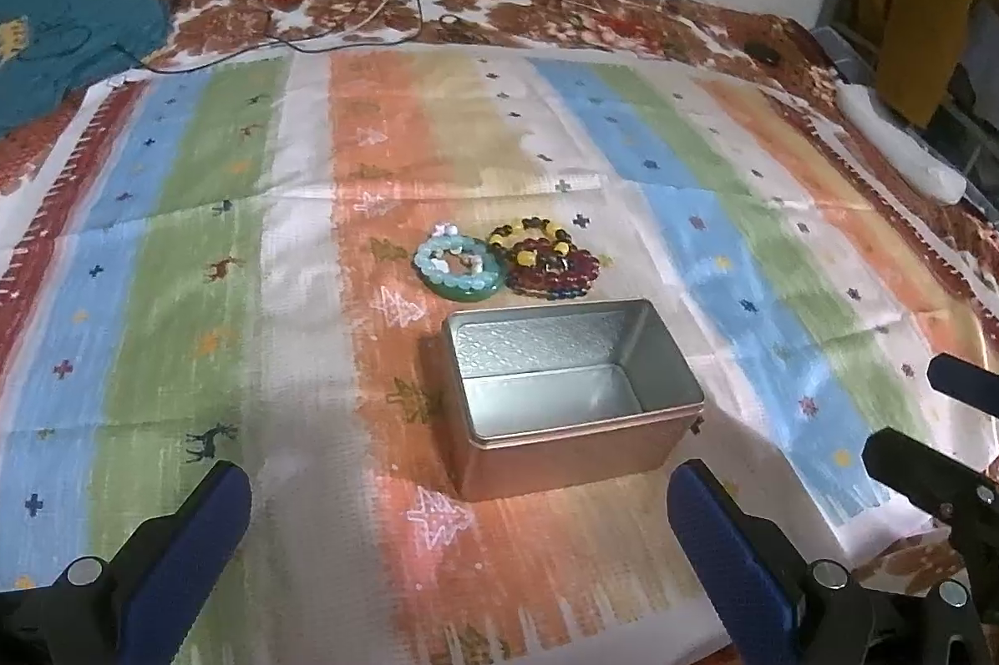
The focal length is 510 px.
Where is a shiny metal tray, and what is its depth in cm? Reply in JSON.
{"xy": [573, 393], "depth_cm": 34.7}
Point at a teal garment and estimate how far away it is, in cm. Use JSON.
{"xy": [81, 9], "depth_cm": 61.7}
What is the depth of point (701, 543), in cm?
9.0
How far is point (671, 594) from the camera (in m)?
0.24
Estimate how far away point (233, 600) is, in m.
0.23
